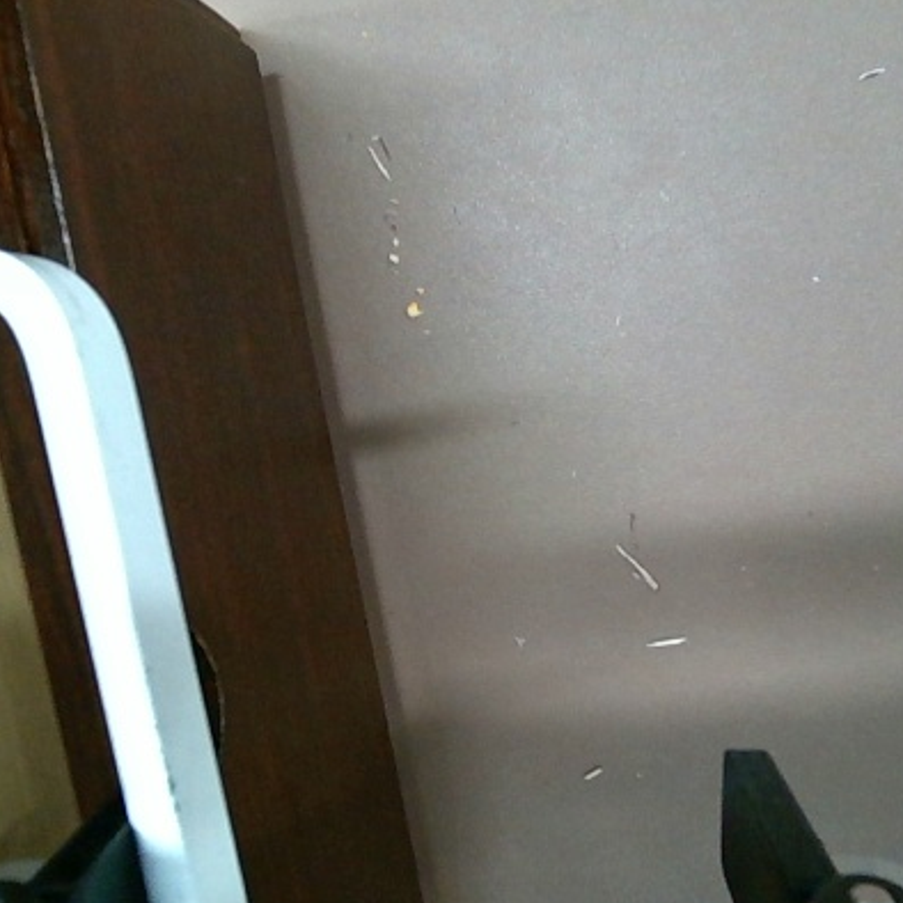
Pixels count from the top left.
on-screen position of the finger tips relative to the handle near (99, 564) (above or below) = Below.
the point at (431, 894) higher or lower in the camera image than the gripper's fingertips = Lower.
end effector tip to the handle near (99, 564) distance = 7.9 centimetres.
